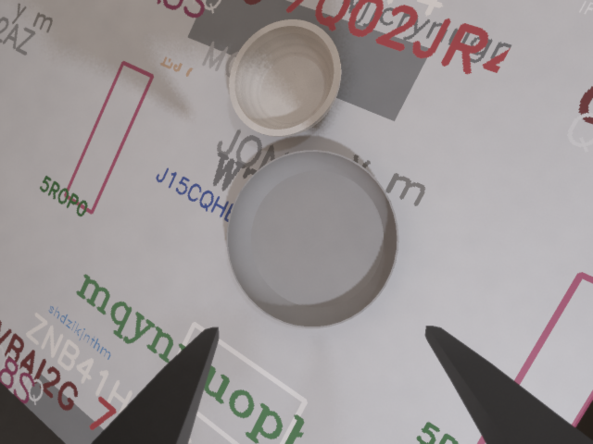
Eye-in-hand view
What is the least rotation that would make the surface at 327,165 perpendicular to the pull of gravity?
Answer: approx. 48 deg
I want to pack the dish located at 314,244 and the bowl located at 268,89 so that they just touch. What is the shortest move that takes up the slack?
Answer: approx. 1.2 centimetres
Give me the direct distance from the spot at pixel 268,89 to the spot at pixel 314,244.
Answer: approx. 12.3 centimetres
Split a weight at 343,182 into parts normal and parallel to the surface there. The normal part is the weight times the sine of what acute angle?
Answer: approx. 89 deg
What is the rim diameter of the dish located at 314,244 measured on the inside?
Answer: approx. 11.7 centimetres
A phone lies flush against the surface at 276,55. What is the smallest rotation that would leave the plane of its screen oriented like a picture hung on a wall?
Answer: approx. 45 deg
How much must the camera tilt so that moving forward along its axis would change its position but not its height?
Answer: approx. 72 deg
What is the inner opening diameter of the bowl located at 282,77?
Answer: approx. 7.2 centimetres
